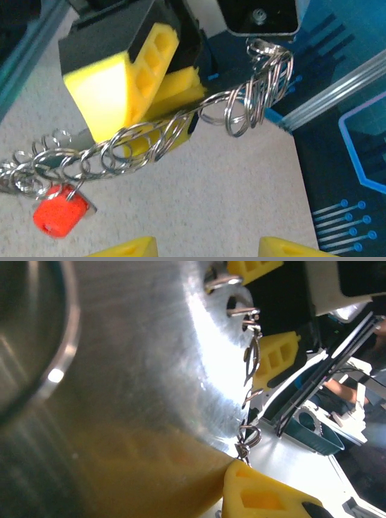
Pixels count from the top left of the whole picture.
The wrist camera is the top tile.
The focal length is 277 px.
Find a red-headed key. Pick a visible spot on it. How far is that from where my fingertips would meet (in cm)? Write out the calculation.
Where the fingertips would meet: at (207, 250), depth ~ 9.3 cm
Red-headed key: at (60, 215), depth ~ 13.8 cm
Forward = object depth - fingertip depth = 13.8 - 9.3 = 4.5 cm
Right of the fingertips ~ -7.4 cm
Down from the fingertips ~ -0.1 cm
Distance = sqrt(forward**2 + right**2 + down**2) = sqrt(4.5**2 + (-7.4)**2 + (-0.1)**2) = 8.7 cm
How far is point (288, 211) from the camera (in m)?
0.677
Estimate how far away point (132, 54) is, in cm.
11.5
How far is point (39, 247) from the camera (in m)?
0.317
